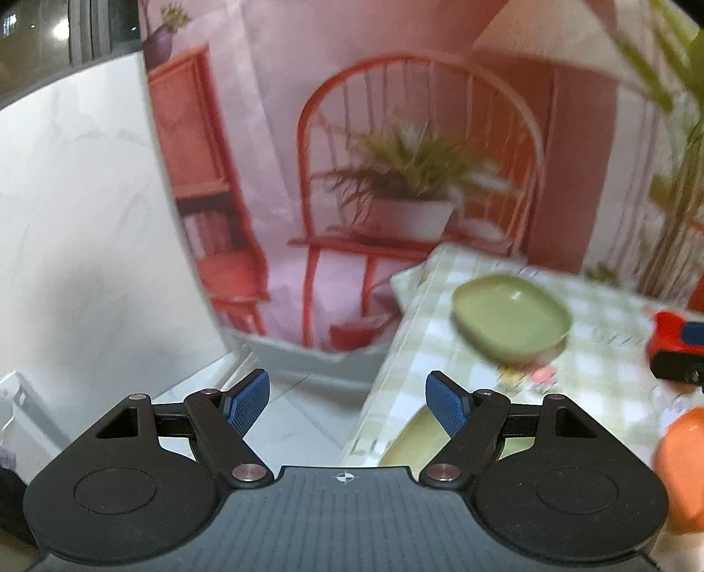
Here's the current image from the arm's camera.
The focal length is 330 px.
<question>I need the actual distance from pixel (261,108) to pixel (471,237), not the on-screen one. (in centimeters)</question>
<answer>43.5</answer>
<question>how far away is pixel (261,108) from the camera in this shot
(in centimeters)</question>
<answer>48.3</answer>
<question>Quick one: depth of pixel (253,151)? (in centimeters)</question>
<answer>54.6</answer>
